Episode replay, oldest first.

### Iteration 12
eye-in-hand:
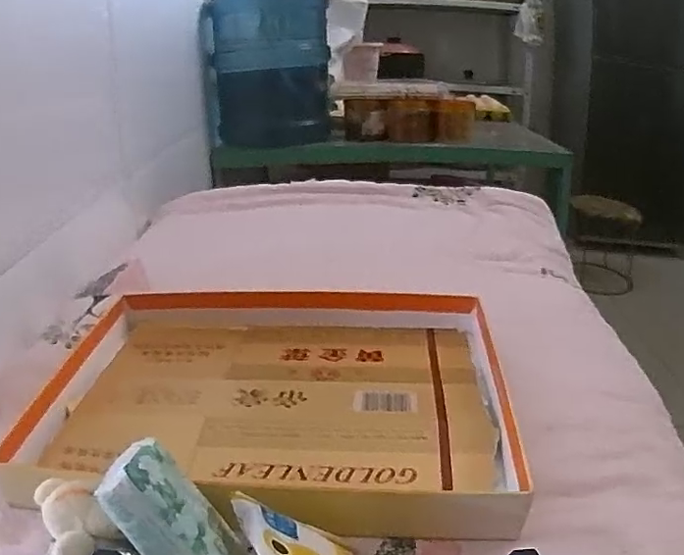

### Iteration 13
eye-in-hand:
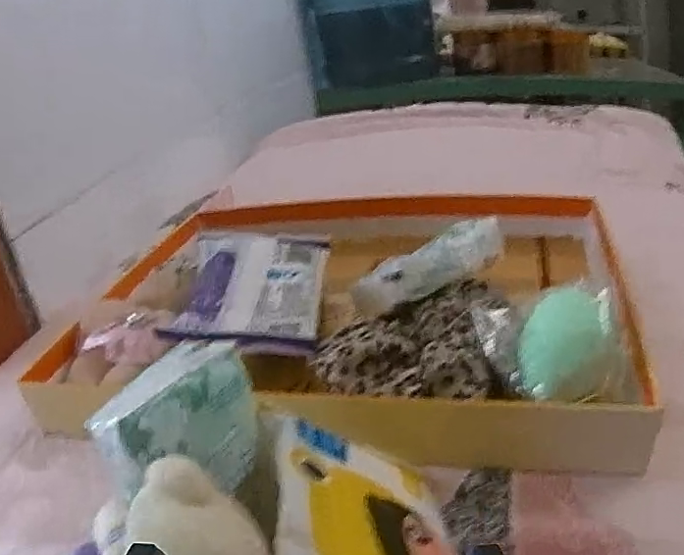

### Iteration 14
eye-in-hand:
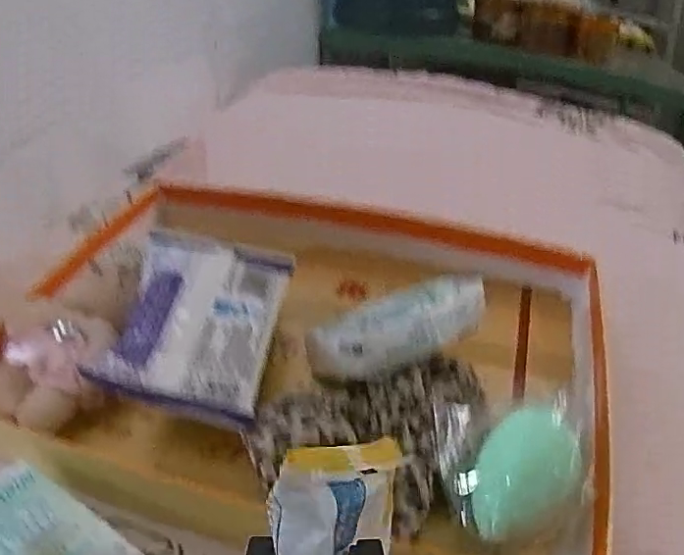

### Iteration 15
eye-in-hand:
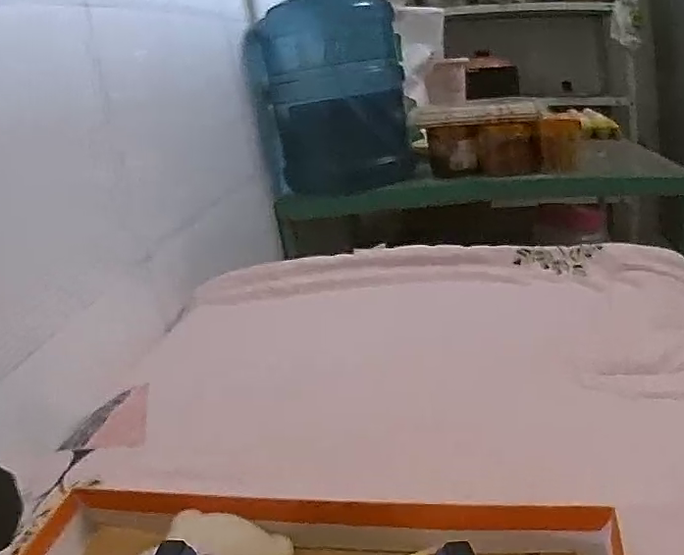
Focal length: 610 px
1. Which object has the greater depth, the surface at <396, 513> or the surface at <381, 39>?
the surface at <381, 39>
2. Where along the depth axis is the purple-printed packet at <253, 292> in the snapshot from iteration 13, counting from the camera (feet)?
1.0ft
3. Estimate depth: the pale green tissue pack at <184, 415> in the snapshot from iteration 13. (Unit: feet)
0.6ft
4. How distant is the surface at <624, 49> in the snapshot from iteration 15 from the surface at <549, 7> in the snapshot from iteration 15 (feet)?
1.0ft
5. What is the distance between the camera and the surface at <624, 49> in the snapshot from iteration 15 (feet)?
6.2ft
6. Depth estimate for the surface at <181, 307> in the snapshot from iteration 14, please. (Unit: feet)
0.9ft
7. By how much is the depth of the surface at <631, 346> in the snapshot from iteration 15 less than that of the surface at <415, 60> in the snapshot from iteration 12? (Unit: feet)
6.1ft
